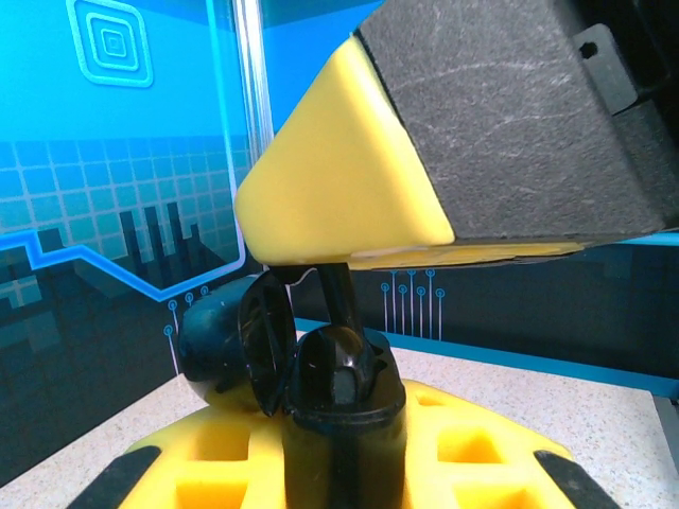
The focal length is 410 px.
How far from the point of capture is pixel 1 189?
0.482m

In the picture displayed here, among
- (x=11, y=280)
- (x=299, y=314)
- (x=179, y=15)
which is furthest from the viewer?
(x=299, y=314)

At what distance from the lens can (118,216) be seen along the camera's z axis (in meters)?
0.609

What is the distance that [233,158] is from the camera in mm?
806

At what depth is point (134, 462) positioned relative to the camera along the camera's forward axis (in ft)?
0.198

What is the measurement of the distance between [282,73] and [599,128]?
821mm

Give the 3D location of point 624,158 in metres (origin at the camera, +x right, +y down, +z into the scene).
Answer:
(0.042, -0.014, 0.060)

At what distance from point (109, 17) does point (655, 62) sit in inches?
27.77

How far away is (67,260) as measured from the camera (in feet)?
1.802

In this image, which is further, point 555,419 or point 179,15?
point 179,15

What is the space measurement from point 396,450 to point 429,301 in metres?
0.736

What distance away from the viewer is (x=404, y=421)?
2.46 inches

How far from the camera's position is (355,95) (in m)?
0.060

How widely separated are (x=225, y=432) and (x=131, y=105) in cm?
67.0

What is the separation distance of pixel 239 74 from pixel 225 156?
0.166 metres

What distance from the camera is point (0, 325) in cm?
48.8

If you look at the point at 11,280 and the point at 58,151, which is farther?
the point at 58,151

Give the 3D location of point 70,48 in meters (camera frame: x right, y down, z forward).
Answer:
(-0.354, -0.271, 0.537)

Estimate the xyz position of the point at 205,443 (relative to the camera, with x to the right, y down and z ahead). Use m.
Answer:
(-0.022, 0.031, 0.068)

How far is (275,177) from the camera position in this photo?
0.072 m

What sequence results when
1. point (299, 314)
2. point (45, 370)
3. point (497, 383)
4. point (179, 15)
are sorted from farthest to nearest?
point (299, 314), point (179, 15), point (497, 383), point (45, 370)

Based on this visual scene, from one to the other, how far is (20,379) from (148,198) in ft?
0.972
